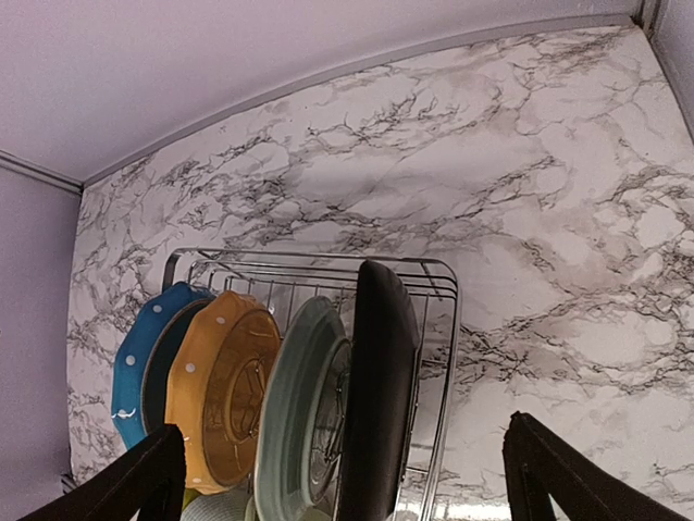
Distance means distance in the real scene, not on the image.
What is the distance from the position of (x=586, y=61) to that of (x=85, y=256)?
942 millimetres

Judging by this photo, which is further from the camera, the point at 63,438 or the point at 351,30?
the point at 63,438

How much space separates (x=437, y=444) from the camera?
1.101 feet

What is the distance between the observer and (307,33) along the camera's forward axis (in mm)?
425

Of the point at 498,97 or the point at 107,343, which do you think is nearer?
the point at 498,97

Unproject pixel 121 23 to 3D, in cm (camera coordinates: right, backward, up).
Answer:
(-29.2, -35.8, 30.9)

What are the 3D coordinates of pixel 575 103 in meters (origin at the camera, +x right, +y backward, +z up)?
(0.253, -0.336, 0.171)

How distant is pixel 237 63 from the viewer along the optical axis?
472 mm

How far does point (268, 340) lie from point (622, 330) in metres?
0.343

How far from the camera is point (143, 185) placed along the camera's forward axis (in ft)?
2.027

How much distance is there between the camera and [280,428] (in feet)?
0.645

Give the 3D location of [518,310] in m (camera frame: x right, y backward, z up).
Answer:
(0.163, -0.331, -0.048)

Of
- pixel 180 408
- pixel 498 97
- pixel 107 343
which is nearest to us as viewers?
pixel 180 408

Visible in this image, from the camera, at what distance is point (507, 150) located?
1.187 feet

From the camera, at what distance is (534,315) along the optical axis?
323 millimetres

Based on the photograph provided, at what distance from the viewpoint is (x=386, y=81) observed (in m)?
0.440

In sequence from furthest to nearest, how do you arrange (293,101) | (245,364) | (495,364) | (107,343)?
1. (107,343)
2. (293,101)
3. (495,364)
4. (245,364)

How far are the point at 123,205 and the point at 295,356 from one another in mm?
606

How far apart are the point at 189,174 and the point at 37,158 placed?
468 mm

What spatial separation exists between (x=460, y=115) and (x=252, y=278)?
318 mm

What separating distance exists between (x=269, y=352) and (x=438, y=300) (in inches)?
6.93

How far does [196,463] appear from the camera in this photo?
0.234 meters

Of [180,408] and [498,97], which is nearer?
[180,408]
